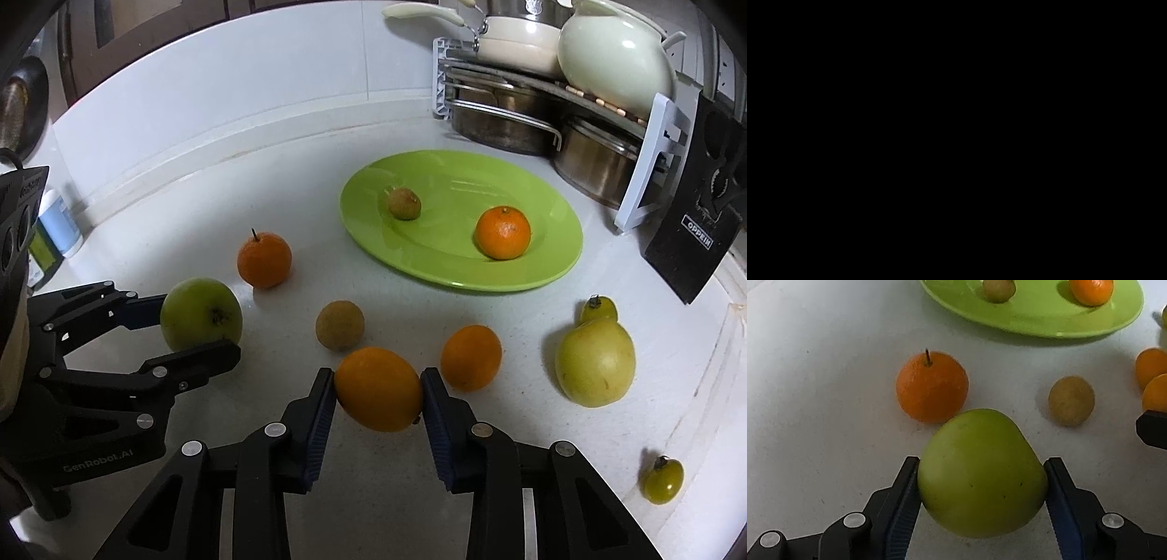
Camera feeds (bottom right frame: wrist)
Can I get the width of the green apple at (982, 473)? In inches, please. 1.7 inches.
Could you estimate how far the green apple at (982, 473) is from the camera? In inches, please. 3.5 inches.
